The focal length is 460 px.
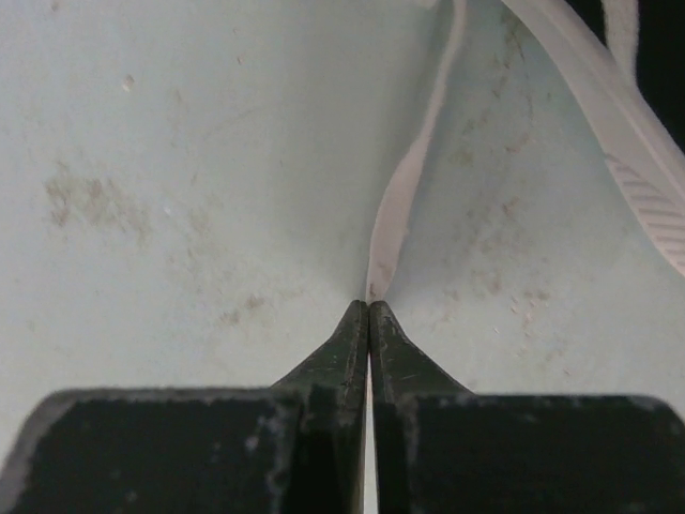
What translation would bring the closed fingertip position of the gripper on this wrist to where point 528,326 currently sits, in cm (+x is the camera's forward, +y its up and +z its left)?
(0.2, -0.5, -5.4)

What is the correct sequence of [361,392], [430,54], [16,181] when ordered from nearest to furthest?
[361,392], [430,54], [16,181]

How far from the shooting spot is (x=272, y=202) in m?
0.15

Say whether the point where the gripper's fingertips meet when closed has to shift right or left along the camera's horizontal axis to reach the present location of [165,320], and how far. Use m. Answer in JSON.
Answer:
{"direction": "left", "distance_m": 0.070}

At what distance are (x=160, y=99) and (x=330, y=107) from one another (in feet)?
0.17

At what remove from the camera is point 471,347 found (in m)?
0.15

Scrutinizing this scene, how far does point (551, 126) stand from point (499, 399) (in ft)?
0.41

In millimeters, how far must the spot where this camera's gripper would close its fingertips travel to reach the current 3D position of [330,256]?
22

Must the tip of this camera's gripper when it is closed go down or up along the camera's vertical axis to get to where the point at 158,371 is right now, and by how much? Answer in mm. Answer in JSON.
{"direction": "down", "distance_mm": 22}

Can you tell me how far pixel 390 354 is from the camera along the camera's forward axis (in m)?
0.10

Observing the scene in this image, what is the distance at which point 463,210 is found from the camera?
0.476ft

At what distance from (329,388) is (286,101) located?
0.10 m

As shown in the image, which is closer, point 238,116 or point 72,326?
point 238,116

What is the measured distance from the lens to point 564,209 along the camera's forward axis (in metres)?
0.14

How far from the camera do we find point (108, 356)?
0.551 feet

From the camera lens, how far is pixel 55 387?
0.17 metres

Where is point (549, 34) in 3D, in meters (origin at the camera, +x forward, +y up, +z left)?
(0.118, 0.059, -0.055)

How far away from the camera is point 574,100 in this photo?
0.14 metres

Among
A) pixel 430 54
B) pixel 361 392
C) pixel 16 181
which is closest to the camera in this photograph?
pixel 361 392

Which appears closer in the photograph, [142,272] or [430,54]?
[430,54]

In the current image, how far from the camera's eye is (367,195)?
14.7 centimetres

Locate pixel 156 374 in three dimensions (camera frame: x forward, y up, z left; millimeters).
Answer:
(168, -42, 66)

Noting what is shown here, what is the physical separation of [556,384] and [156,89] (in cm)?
16.3

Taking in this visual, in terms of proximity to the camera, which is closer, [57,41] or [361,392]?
[361,392]

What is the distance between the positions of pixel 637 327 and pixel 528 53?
96mm

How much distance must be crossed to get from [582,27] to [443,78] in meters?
0.05

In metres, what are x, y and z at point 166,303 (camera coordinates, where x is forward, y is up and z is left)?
(0.161, -0.016, 0.060)
